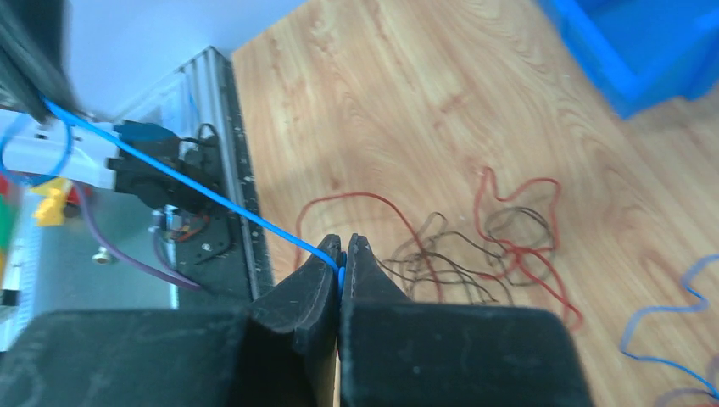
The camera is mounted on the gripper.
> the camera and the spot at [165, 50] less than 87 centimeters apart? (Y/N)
Y
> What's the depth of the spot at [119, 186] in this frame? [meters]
0.413 meters
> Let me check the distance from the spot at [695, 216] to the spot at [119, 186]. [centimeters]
56.2 centimeters
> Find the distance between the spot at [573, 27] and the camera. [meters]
0.337 meters
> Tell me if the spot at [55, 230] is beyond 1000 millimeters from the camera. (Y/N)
N
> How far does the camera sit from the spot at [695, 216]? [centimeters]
29.5 centimeters
